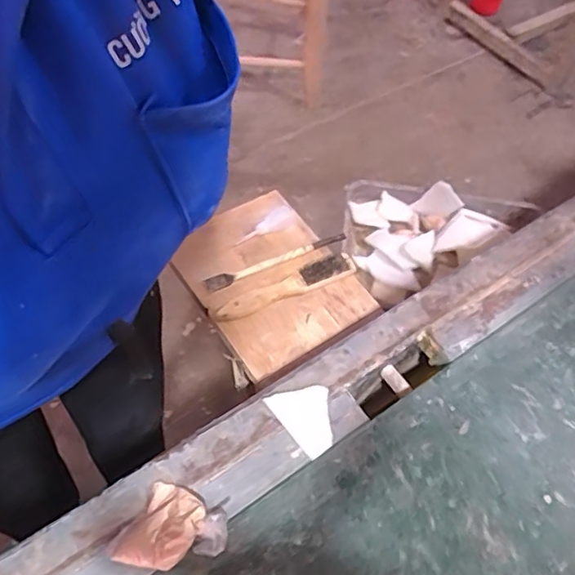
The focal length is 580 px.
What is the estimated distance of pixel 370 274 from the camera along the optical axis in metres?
1.013

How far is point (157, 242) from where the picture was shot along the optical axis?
0.985 ft

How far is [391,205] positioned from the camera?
3.489 ft

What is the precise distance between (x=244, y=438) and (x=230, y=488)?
0.148 feet

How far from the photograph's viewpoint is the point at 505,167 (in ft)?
5.511

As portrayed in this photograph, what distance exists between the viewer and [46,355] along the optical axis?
0.901 feet

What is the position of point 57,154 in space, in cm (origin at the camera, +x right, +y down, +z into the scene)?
(-9.3, -5.4, 23.5)

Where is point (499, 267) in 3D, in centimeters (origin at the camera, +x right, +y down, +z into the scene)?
(24.0, -2.3, 65.9)

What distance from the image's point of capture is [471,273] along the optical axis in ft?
2.130

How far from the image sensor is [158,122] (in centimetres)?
25.0

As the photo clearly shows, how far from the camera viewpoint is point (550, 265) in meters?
0.666

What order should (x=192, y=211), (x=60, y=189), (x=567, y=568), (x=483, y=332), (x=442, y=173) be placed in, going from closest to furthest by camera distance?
(x=60, y=189) → (x=192, y=211) → (x=567, y=568) → (x=483, y=332) → (x=442, y=173)

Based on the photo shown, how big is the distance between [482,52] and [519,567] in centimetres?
172.9

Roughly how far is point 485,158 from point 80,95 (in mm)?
1637

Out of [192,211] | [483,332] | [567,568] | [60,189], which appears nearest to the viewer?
[60,189]

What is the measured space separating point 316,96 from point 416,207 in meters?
0.830

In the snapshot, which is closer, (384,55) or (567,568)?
(567,568)

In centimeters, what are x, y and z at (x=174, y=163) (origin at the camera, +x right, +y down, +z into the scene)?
(-5.3, -5.8, 27.0)

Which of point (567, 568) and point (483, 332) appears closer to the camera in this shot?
point (567, 568)

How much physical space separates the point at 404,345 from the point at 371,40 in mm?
1566

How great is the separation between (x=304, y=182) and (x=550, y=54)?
907mm

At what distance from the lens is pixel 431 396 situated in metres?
0.558

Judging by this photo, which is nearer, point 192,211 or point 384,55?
point 192,211
